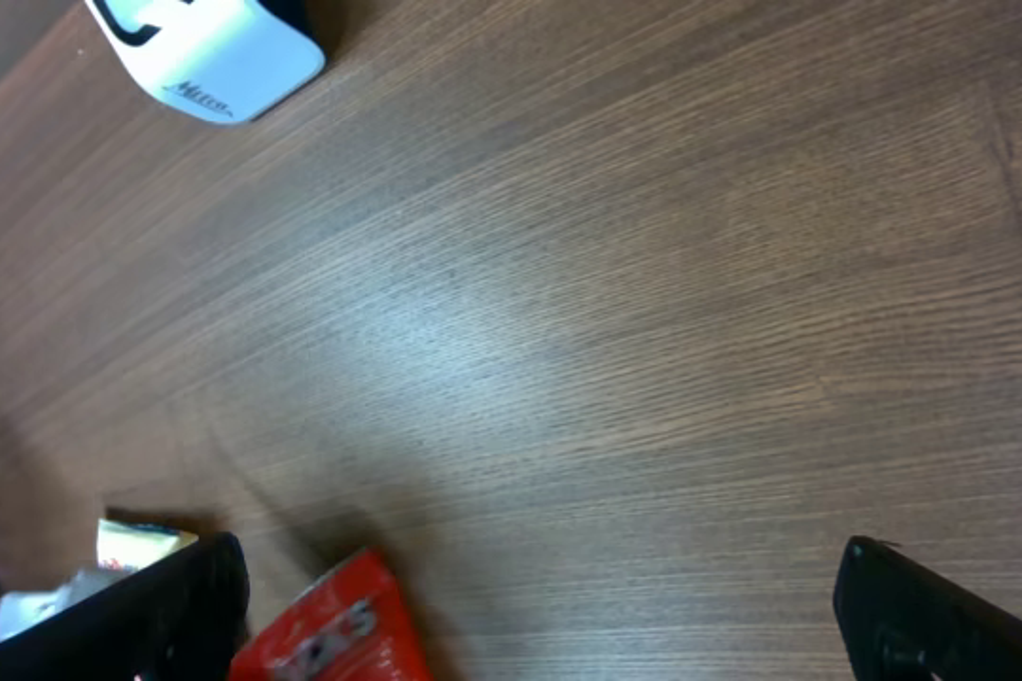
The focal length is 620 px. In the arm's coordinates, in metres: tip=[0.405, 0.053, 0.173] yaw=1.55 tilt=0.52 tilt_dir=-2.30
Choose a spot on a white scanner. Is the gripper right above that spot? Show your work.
White scanner: pixel (220, 55)
Going straight down, the gripper lands at: (715, 383)
Gap right in the picture ~ -0.232 m
Gap up in the picture ~ 0.152 m
Picture right, in the arm's axes = (cos(yaw), sin(yaw)) = (cos(1.55), sin(1.55)) = (0.021, 1.000)
Picture up, in the arm's axes = (-sin(yaw), cos(yaw)) = (-1.000, 0.021)
Move = gap right * picture right + gap up * picture up = -0.232 * (0.021, 1.000) + 0.152 * (-1.000, 0.021) = (-0.157, -0.229) m
Goal = tip + move = (0.405, 0.053) + (-0.157, -0.229) = (0.248, -0.176) m
Distance to move = sqrt((-0.157)**2 + (-0.229)**2) = 0.278 m
Lined up (within 0.02 m)? 0.278 >= 0.02, so no
